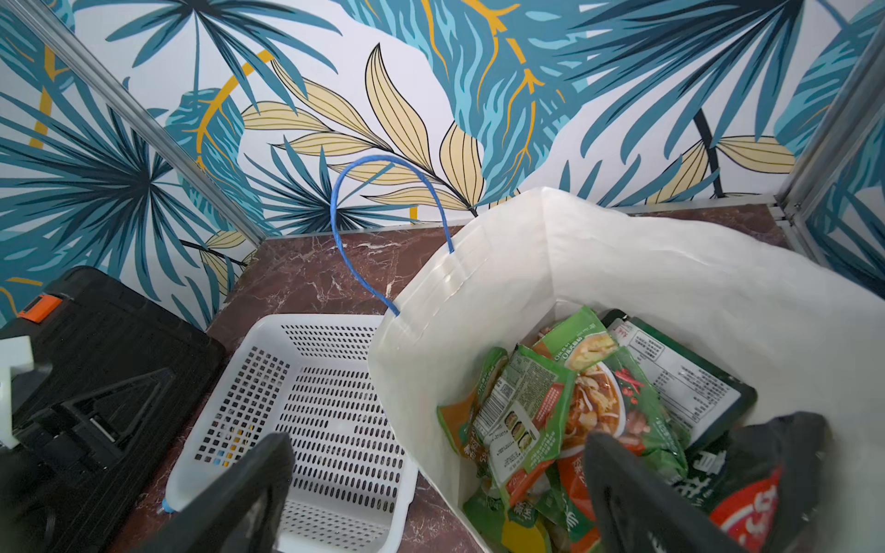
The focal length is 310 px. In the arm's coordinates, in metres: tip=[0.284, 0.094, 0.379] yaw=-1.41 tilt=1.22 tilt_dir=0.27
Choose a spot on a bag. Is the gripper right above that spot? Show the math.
Bag: at (766, 314)
Spot straight below the gripper: (522, 534)
Gap right in the picture ≈ 0.203 m
Gap up in the picture ≈ 0.103 m
Picture right, in the arm's axes = (cos(yaw), sin(yaw)) = (cos(-1.41), sin(-1.41)) = (0.160, -0.987)
Picture up, in the arm's axes = (-sin(yaw), cos(yaw)) = (0.987, 0.160)
Move = gap right · picture right + gap up · picture up = 0.203 · (0.160, -0.987) + 0.103 · (0.987, 0.160) = (0.134, -0.184) m
Goal = tip + move = (0.284, 0.094) + (0.134, -0.184) = (0.418, -0.090) m
Length of the move = √(0.134² + (-0.184)²) = 0.228 m
Lined up (within 0.02 m)? 0.228 ≥ 0.02, so no
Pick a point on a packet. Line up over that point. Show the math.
Packet: at (521, 419)
Spot straight below the gripper: (522, 534)
Gap right in the picture ≈ 0.017 m
Gap up in the picture ≈ 0.087 m
Picture right, in the arm's axes = (cos(yaw), sin(yaw)) = (cos(-1.41), sin(-1.41)) = (0.160, -0.987)
Picture up, in the arm's axes = (-sin(yaw), cos(yaw)) = (0.987, 0.160)
Move = gap right · picture right + gap up · picture up = 0.017 · (0.160, -0.987) + 0.087 · (0.987, 0.160) = (0.089, -0.003) m
Goal = tip + move = (0.284, 0.094) + (0.089, -0.003) = (0.373, 0.091) m
Length of the move = √(0.089² + (-0.003)²) = 0.089 m
Lined up already (within 0.02 m)? 0.089 ≥ 0.02, so no
